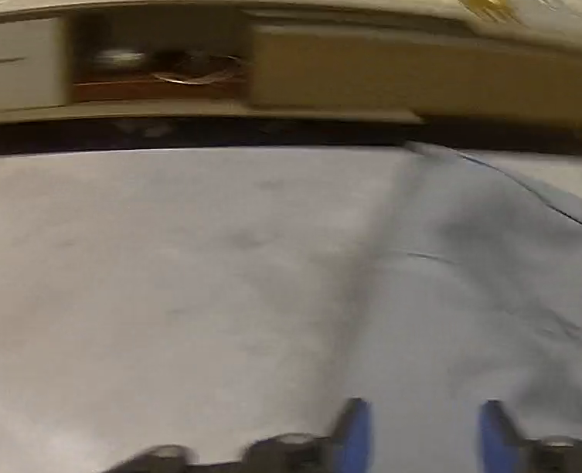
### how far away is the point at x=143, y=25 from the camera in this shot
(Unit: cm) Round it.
158 cm.

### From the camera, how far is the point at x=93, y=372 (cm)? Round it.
30 cm.

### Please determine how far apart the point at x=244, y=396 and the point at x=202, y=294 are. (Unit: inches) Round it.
3 in.

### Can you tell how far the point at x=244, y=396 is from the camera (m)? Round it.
0.29 m.

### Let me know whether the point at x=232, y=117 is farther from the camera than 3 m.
No.

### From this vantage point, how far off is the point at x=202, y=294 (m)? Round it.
0.35 m.

